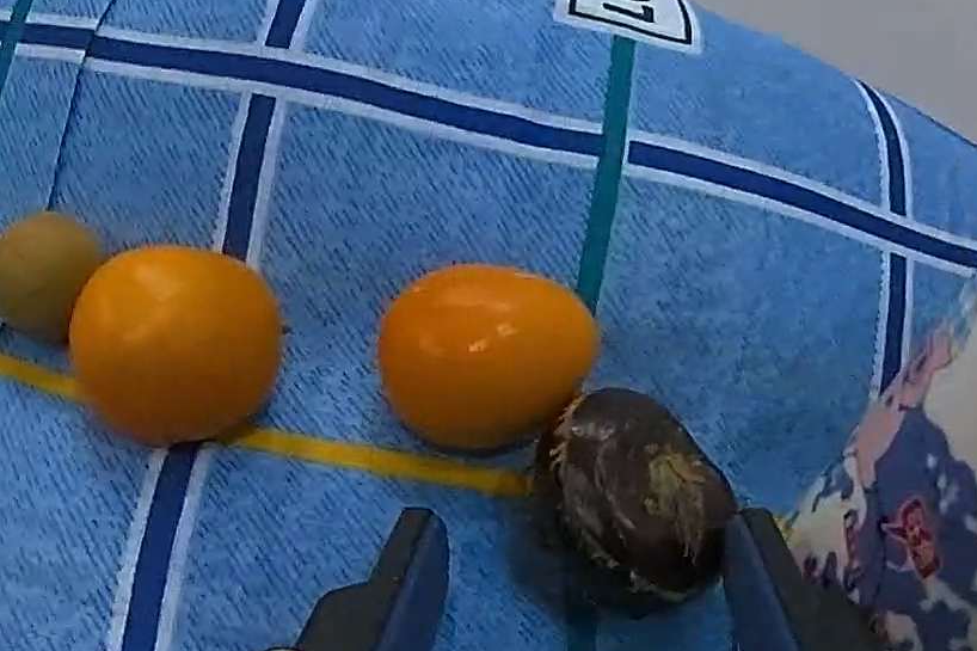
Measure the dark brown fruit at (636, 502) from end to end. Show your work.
Actual span ≈ 4.1 cm
Endpoints: (579, 394), (688, 598)
Apparent span = √((688 - 579)² + (598 - 394)²) = 231 px
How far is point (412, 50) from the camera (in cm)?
15.1
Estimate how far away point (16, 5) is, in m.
0.13
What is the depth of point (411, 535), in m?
0.11
